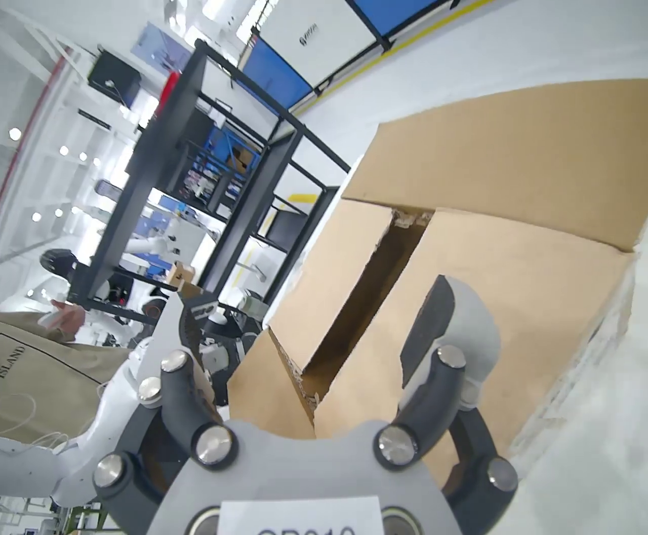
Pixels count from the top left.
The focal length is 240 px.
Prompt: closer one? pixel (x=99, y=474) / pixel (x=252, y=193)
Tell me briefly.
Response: Going with pixel (x=99, y=474).

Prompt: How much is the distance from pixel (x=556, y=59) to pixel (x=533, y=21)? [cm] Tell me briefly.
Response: 39.4 centimetres or so.

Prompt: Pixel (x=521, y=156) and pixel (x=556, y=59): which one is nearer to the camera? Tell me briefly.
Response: That's pixel (x=521, y=156).

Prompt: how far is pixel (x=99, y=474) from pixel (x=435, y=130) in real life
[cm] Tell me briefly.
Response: I get 34.5 centimetres.

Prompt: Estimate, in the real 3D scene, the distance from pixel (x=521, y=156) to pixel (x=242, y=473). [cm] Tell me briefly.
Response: That's roughly 25.5 centimetres.

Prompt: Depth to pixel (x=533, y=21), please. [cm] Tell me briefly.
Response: It's about 107.5 centimetres away.

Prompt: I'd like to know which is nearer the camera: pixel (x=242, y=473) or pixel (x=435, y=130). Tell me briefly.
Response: Pixel (x=242, y=473).

